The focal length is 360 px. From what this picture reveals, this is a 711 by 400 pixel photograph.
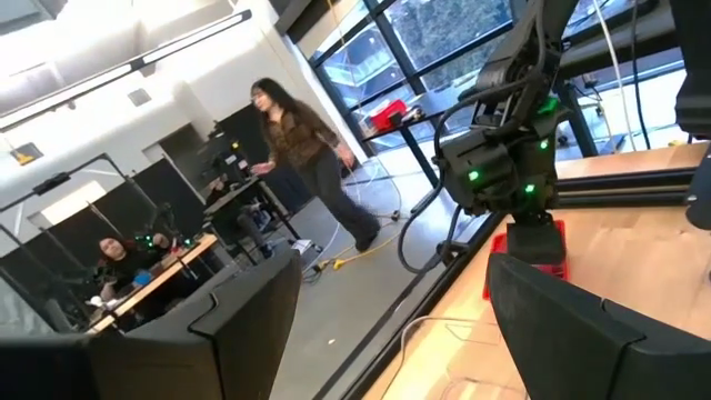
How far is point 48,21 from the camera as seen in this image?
3.309 metres

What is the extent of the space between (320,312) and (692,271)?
242.4 cm

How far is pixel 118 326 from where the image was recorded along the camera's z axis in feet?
8.551

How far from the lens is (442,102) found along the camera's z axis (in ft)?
7.697

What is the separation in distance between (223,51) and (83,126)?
1841mm

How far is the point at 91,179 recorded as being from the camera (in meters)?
3.078

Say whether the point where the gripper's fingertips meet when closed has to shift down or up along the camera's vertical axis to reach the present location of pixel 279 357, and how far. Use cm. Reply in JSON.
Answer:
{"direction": "down", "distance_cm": 2.0}

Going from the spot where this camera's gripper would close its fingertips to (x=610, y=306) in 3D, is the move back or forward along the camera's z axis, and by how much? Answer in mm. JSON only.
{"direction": "back", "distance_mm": 39}

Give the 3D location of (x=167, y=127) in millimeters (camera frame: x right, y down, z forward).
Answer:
(-2352, -939, 4385)

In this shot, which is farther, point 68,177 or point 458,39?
point 458,39

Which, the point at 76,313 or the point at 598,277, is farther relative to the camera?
the point at 76,313

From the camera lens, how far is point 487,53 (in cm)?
351.9

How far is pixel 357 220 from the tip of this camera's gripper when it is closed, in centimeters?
292.2

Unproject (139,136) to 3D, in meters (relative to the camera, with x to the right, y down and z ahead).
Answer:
(-2.604, -0.803, 4.234)

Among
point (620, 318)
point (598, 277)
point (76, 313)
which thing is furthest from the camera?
point (76, 313)

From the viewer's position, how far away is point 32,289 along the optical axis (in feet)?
10.473

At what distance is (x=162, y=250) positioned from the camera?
305.6cm

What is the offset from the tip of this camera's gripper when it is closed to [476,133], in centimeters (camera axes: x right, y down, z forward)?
(11.7, -9.5, 28.1)

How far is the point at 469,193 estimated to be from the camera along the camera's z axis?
399mm

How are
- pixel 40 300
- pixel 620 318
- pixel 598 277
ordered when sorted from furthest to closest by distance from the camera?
pixel 40 300, pixel 598 277, pixel 620 318

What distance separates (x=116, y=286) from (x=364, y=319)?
2.039m

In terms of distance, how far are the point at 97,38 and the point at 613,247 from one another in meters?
4.811

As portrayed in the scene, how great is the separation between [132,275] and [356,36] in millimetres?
3472

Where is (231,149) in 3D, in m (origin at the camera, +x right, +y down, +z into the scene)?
(-1.153, -0.492, 3.254)

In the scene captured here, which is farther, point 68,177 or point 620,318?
point 68,177

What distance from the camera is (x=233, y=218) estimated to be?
3431 mm

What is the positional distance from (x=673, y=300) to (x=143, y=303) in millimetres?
3247
